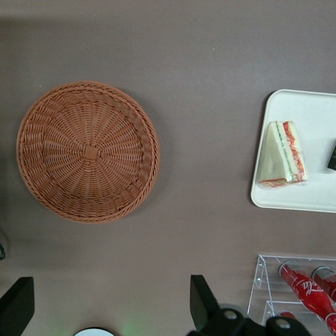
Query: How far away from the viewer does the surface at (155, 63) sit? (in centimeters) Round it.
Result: I'd say 56 centimeters.
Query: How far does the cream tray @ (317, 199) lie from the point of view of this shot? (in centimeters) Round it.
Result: Roughly 66 centimeters from the viewpoint.
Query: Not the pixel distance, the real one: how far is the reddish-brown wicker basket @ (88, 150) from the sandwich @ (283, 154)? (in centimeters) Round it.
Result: The distance is about 40 centimeters.
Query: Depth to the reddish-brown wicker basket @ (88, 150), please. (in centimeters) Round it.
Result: Approximately 58 centimeters.
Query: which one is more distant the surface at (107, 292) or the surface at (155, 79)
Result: Probably the surface at (107, 292).
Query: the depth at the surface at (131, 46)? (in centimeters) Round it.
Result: Depth: 55 centimeters.
